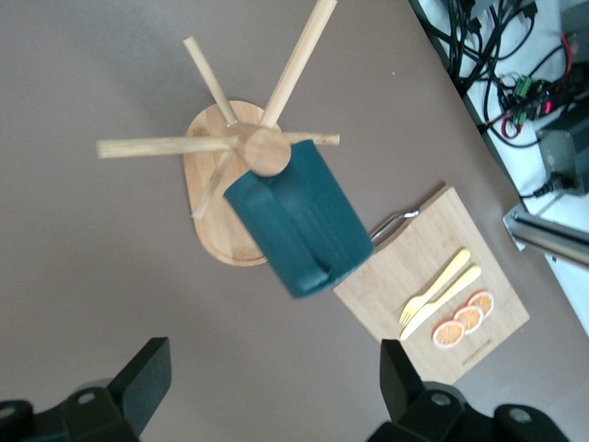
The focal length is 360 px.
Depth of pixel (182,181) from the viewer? 45.6 cm from the camera.
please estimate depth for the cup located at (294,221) I'd estimate 23.1 cm.
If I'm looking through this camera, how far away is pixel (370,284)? Maybe 54.9 cm.
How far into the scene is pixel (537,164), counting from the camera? Close to 59.0 cm.
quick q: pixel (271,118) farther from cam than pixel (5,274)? No
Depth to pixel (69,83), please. The camera is 39.6 cm from pixel (69,83).
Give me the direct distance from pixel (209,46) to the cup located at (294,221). Around 29.9 cm, point to point.
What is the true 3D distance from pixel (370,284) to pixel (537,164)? About 35.0 cm.
